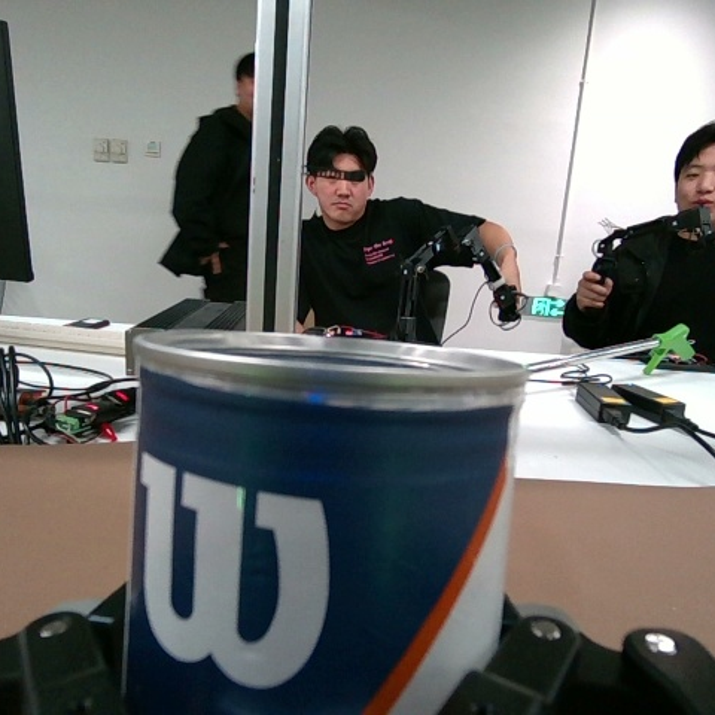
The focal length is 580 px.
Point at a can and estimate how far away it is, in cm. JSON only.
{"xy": [325, 480], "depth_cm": 8.8}
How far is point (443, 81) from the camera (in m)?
2.948
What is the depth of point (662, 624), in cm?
36.7
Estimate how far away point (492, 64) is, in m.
2.924
